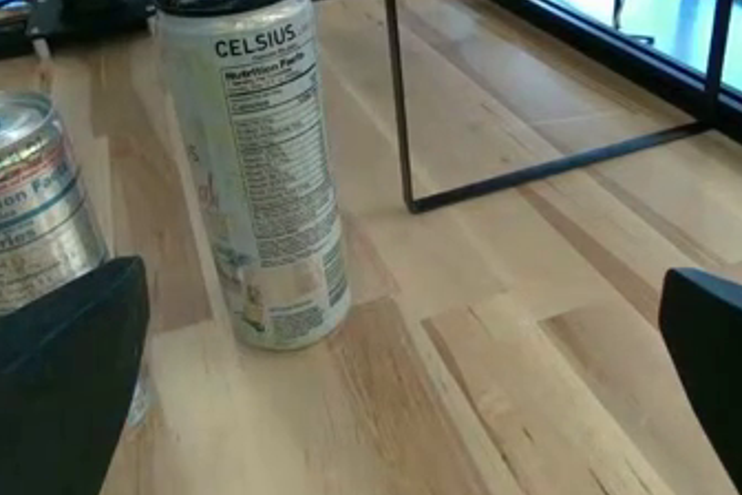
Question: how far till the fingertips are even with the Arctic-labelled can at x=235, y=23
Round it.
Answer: 6 in.

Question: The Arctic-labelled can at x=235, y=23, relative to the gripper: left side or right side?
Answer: Pretty sure it's left.

